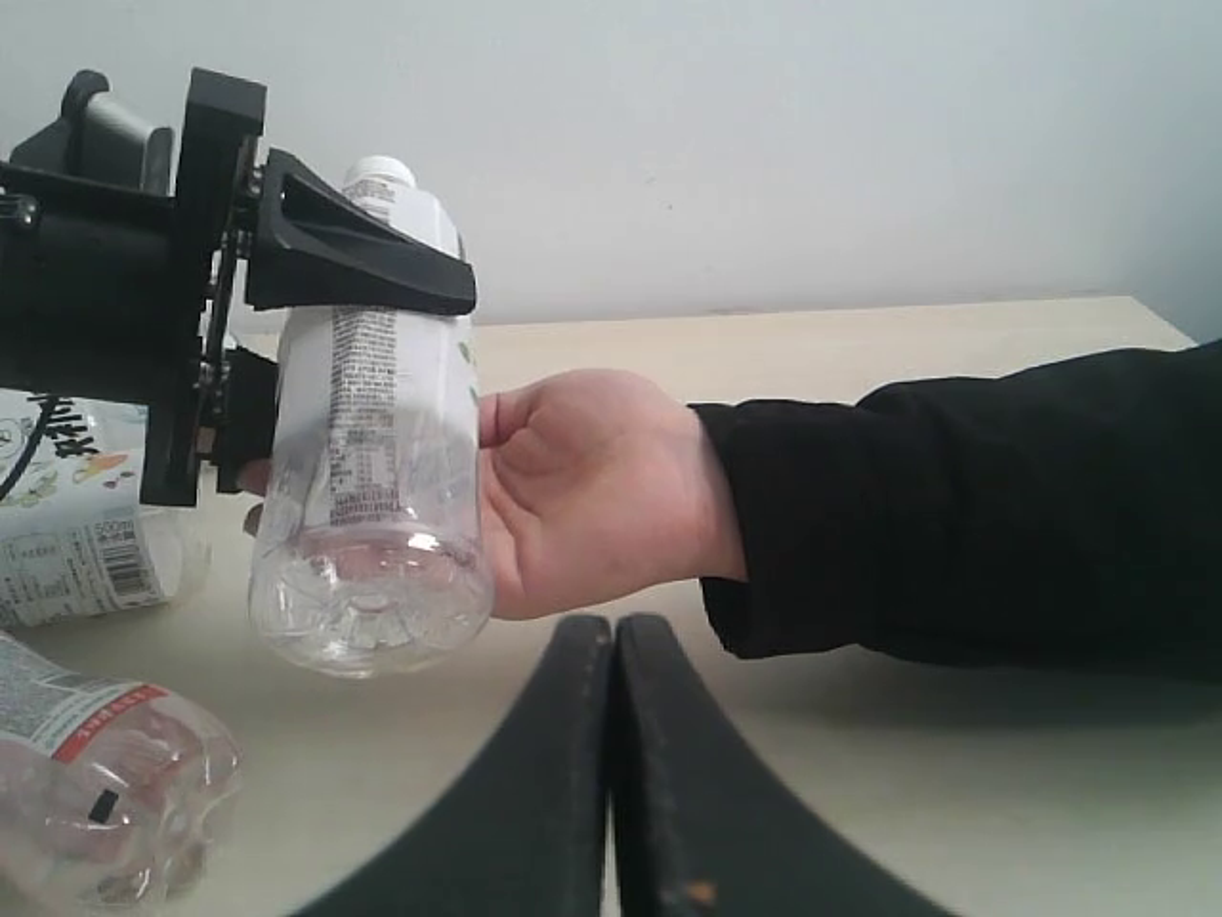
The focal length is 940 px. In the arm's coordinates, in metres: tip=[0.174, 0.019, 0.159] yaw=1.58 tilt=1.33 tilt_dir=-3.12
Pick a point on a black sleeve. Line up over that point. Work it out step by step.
Black sleeve: at (955, 507)
Going straight down, the gripper lands: below the image
Gap right in the image ≈ 0.103 m
Gap up in the image ≈ 0.146 m
Image right, in the arm's axes = (cos(yaw), sin(yaw)) = (cos(1.58), sin(1.58)) = (-0.009, 1.000)
Image up, in the arm's axes = (-sin(yaw), cos(yaw)) = (-1.000, -0.009)
Move = gap right × image right + gap up × image up = 0.103 × (-0.009, 1.000) + 0.146 × (-1.000, -0.009) = (-0.147, 0.102) m
Target = tip + move = (0.174, 0.019) + (-0.147, 0.102) = (0.027, 0.121) m
Distance to move = √((-0.147)² + 0.102²) = 0.179 m
Lined up to begin with (within 0.02 m)? 0.179 ≥ 0.02, so no
